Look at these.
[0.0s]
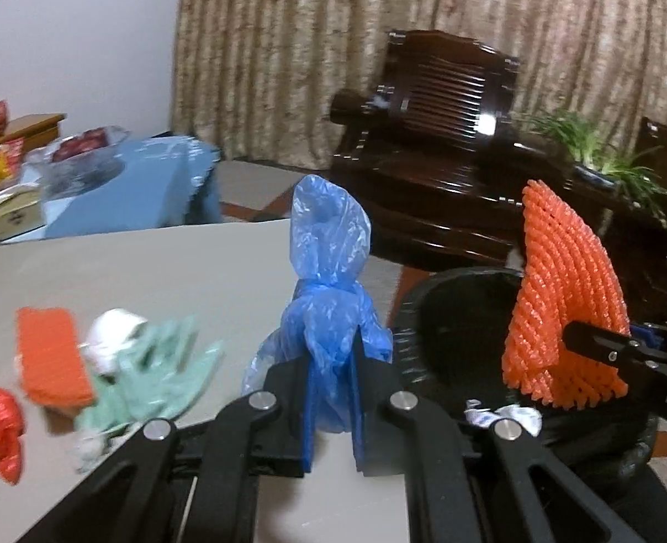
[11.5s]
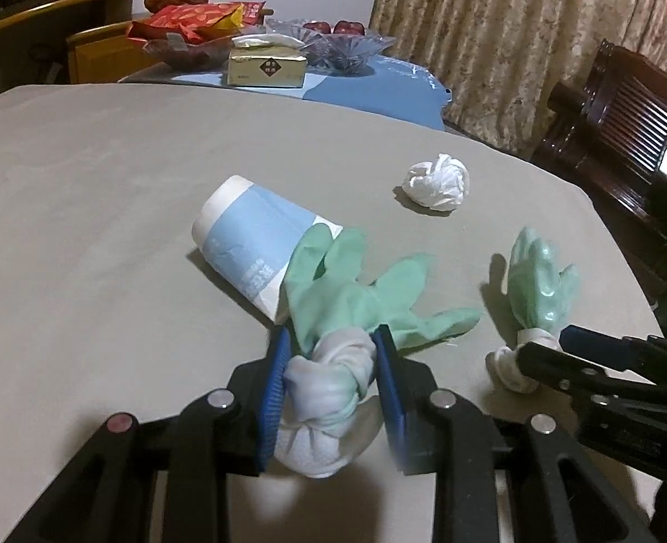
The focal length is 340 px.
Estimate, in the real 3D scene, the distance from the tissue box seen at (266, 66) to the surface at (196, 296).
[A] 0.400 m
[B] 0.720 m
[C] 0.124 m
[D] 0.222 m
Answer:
A
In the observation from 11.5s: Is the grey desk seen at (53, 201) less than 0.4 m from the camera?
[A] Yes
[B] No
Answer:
A
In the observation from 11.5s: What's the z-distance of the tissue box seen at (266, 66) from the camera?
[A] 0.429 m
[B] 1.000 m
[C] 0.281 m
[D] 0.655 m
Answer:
A
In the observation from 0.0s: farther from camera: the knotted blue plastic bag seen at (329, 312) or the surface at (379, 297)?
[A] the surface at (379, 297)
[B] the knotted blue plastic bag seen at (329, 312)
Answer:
A
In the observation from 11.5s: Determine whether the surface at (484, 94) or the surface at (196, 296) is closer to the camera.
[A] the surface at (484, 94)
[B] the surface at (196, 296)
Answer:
B
